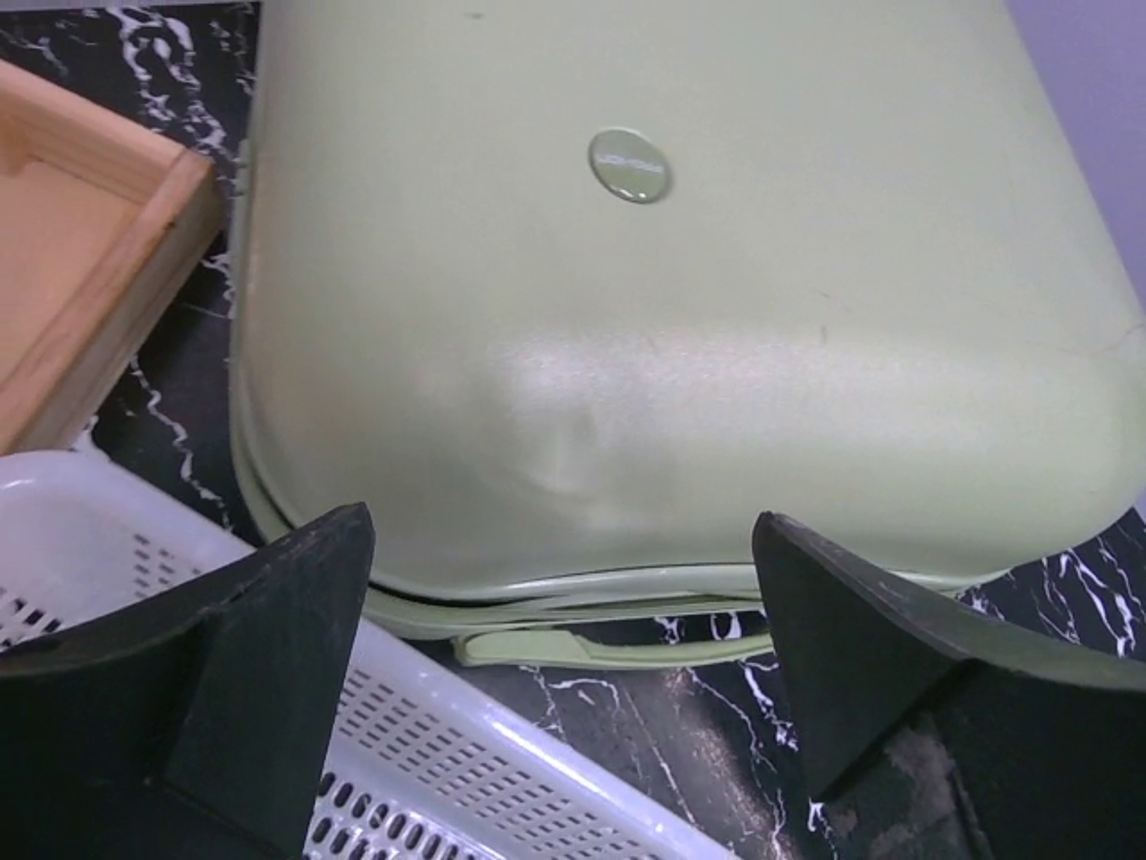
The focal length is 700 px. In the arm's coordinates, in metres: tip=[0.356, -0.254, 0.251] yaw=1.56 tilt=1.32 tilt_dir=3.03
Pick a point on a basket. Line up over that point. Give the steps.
Basket: pixel (439, 774)
Going straight down, the gripper lands at: (446, 625)
Offset right in the image ≈ 0.015 m
Offset up in the image ≈ -0.051 m
Image right, in the arm's axes = (cos(yaw), sin(yaw)) = (cos(1.56), sin(1.56)) = (0.011, 1.000)
Image up, in the arm's axes = (-sin(yaw), cos(yaw)) = (-1.000, 0.011)
Move = offset right · image right + offset up · image up = 0.015 · (0.011, 1.000) + (-0.051) · (-1.000, 0.011) = (0.051, 0.014) m
Goal = tip + move = (0.356, -0.254) + (0.051, 0.014) = (0.407, -0.240) m
Length of the move = √(0.051² + 0.014²) = 0.053 m
Lined up before the move (within 0.02 m)? 0.053 ≥ 0.02, so no
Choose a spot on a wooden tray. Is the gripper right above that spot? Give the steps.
Wooden tray: pixel (110, 206)
Going straight down, the gripper lands at: (446, 625)
Offset right in the image ≈ -0.183 m
Offset up in the image ≈ 0.221 m
Image right, in the arm's axes = (cos(yaw), sin(yaw)) = (cos(1.56), sin(1.56)) = (0.011, 1.000)
Image up, in the arm's axes = (-sin(yaw), cos(yaw)) = (-1.000, 0.011)
Move = offset right · image right + offset up · image up = -0.183 · (0.011, 1.000) + 0.221 · (-1.000, 0.011) = (-0.223, -0.181) m
Goal = tip + move = (0.356, -0.254) + (-0.223, -0.181) = (0.133, -0.435) m
Length of the move = √((-0.223)² + (-0.181)²) = 0.287 m
Lined up (within 0.02 m)? 0.287 ≥ 0.02, so no
